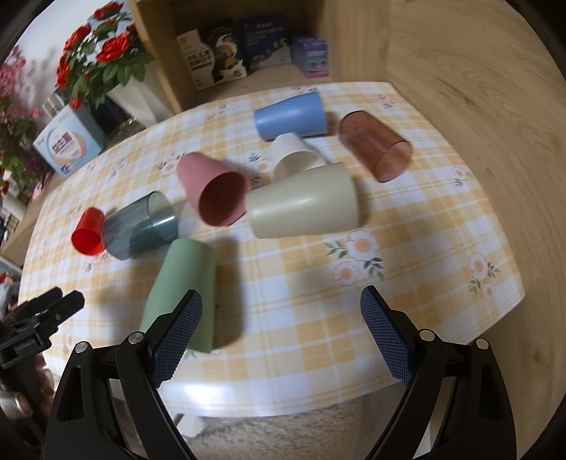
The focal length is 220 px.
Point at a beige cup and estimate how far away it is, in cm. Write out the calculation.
Position in the image: (317, 200)
Endpoints: (247, 217), (355, 193)
Size in the image = sqrt((355 - 247)^2 + (217 - 193)^2) = 111 px
Actual size ≈ 10.6 cm
Depth = focal length * actual size / size in the image = 220 * 10.6 / 111 = 21.0 cm
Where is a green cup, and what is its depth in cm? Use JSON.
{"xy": [189, 264], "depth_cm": 19.2}
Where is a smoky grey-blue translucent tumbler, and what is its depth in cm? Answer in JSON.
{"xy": [144, 225], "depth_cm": 21.6}
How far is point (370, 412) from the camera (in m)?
0.150
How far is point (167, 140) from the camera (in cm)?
40.0
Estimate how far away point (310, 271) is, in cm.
22.8
